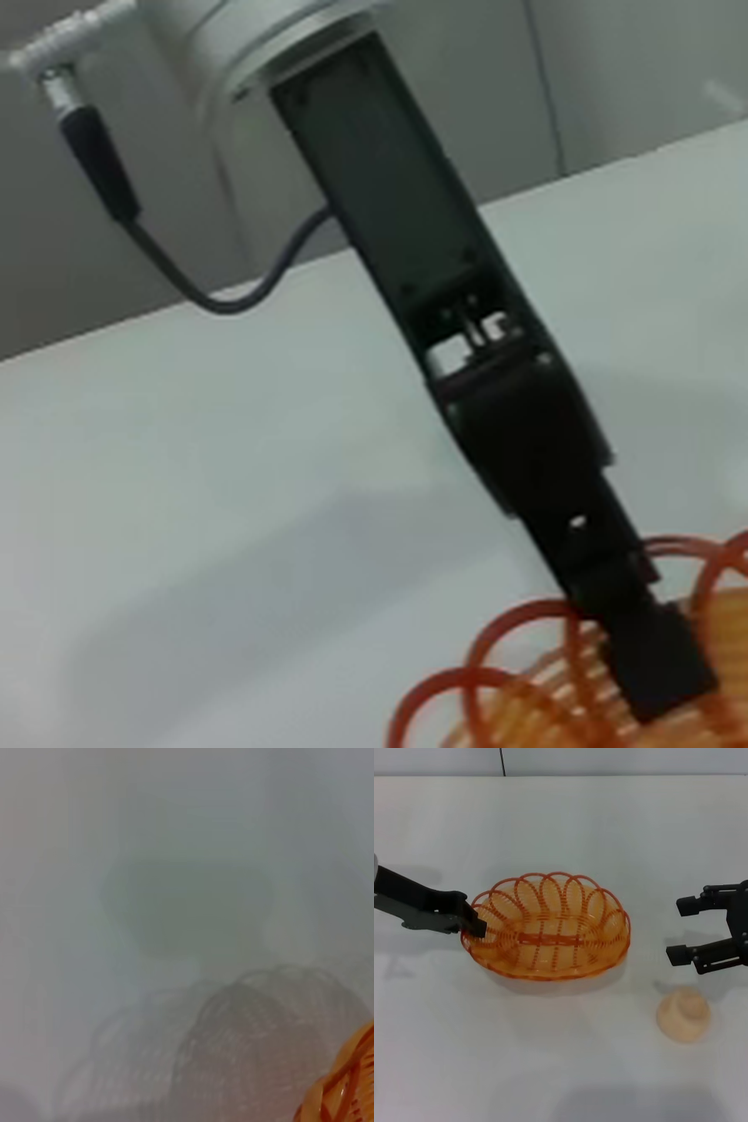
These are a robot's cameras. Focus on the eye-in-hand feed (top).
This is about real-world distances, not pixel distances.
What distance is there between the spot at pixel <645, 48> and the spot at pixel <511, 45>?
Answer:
Roughly 0.2 m.
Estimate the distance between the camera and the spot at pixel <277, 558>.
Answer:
I'd estimate 0.6 m.
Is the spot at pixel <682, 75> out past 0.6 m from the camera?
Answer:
yep
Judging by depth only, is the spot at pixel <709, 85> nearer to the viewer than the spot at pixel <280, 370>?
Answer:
nope
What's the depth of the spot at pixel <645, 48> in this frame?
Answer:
1.6 m, roughly.
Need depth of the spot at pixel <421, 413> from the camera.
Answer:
The camera is 0.7 m from the spot at pixel <421, 413>.
